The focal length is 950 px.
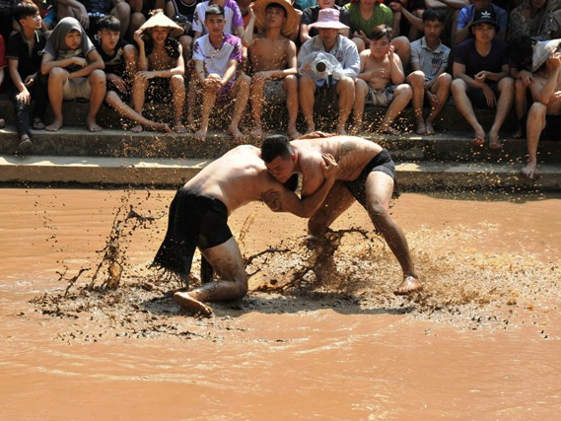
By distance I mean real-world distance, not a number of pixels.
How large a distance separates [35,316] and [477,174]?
545 cm

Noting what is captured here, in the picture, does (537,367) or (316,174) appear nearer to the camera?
(537,367)

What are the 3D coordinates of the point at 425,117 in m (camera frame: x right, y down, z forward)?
(1.61, -1.03, 10.60)

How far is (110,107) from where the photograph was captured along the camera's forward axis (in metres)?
10.4

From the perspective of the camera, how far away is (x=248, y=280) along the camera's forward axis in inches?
273

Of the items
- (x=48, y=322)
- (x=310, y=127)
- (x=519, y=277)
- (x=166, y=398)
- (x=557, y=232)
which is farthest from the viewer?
(x=310, y=127)

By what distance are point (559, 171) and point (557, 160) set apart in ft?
1.86

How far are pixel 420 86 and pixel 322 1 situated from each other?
57.7 inches

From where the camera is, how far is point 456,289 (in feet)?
21.5

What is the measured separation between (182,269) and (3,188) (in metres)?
3.92

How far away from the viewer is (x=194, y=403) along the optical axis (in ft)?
15.0

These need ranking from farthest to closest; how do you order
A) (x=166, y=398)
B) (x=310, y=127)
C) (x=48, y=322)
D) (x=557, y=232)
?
1. (x=310, y=127)
2. (x=557, y=232)
3. (x=48, y=322)
4. (x=166, y=398)

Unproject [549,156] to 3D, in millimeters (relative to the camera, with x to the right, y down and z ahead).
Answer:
(2939, -592, 10419)

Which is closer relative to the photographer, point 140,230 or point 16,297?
point 16,297

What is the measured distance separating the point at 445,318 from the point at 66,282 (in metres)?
2.56

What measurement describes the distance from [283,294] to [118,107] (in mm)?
4345

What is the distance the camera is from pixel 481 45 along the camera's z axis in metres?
10.4

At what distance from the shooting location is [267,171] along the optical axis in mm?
6117

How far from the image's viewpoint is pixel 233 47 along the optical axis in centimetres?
1023

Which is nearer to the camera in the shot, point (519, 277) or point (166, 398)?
point (166, 398)

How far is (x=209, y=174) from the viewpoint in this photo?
6097mm

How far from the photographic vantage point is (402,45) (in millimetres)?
10705

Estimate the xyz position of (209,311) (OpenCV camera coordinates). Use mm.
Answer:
(-431, 610, 5784)
